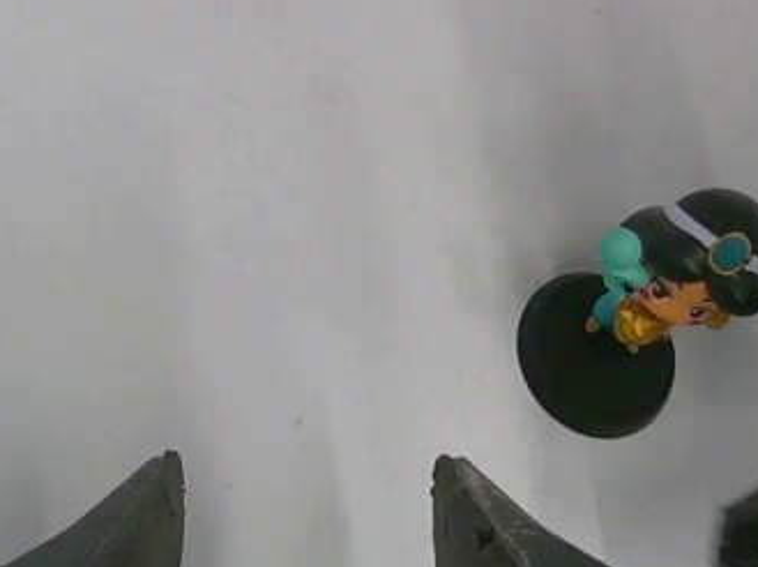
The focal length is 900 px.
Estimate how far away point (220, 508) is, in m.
0.212
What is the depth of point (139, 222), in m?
0.226
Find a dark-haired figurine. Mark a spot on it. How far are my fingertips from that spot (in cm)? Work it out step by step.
Where the fingertips would meet: pixel (303, 483), depth: about 14.9 cm
Dark-haired figurine: pixel (687, 263), depth: about 19.9 cm
Ahead = object depth - fingertip depth = 19.9 - 14.9 = 5.0 cm
Right of the fingertips: about 8.5 cm
Down from the fingertips: about -4.3 cm
Straight-line distance = sqrt(ahead^2 + right^2 + down^2) = sqrt(5.0^2 + 8.5^2 + (-4.3)^2) = 10.8 cm
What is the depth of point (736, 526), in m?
0.185
